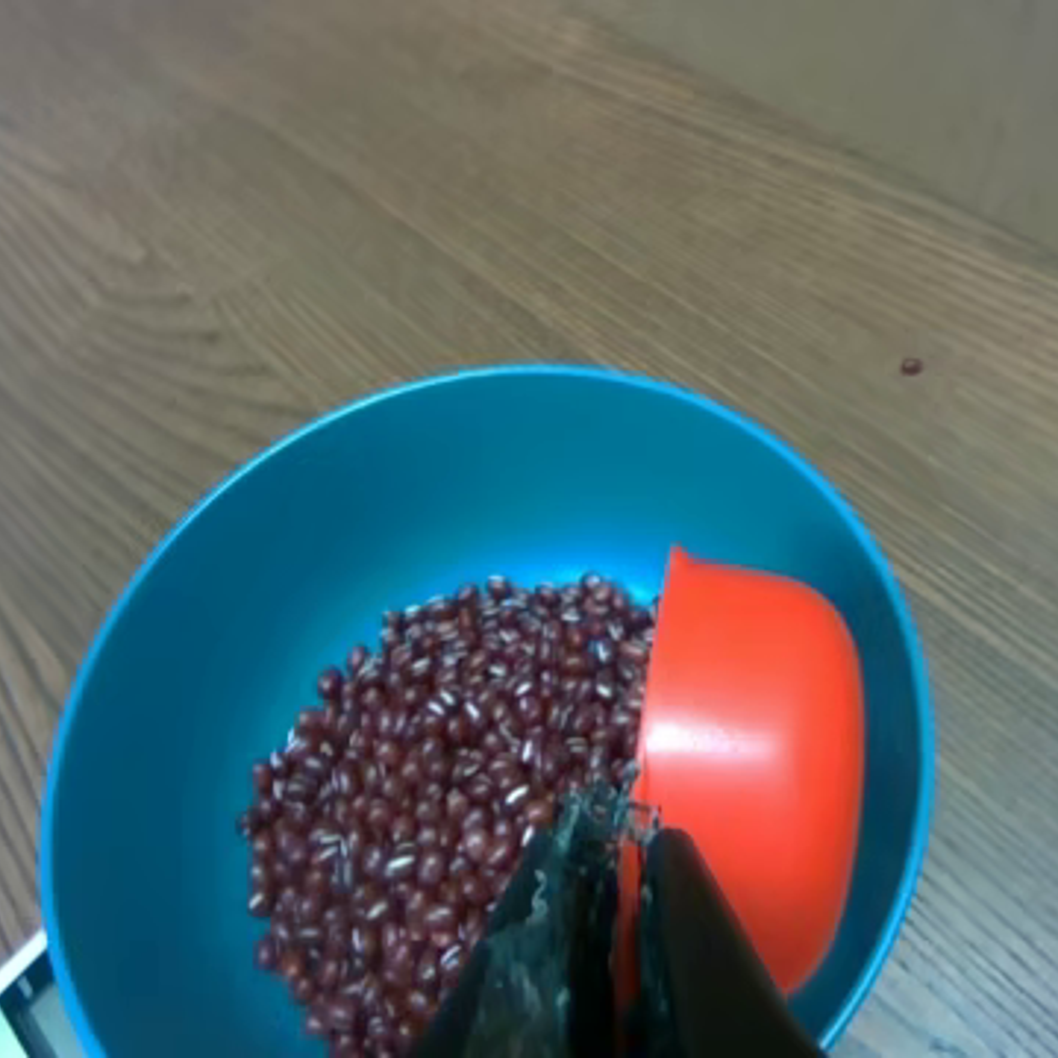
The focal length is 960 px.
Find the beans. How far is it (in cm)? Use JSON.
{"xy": [456, 780], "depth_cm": 22.0}
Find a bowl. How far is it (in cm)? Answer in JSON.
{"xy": [265, 592], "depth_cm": 22.9}
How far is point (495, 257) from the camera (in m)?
0.404
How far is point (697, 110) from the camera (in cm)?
45.0
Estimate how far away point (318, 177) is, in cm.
44.3
